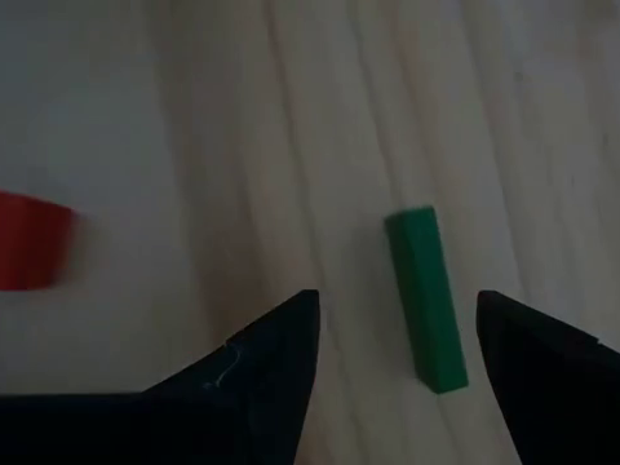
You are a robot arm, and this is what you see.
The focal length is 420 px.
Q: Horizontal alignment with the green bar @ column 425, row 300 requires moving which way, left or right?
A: It's right for the green bar @ column 425, row 300.
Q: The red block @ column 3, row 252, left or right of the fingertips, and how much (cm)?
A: 12.1 centimeters left or so.
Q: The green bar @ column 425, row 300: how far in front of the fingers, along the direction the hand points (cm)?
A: 4.8 centimeters or so.
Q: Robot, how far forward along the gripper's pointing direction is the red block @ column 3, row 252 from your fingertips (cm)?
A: Approximately 2.1 centimeters.
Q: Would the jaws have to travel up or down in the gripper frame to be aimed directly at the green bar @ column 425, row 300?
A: The gripper should go down.
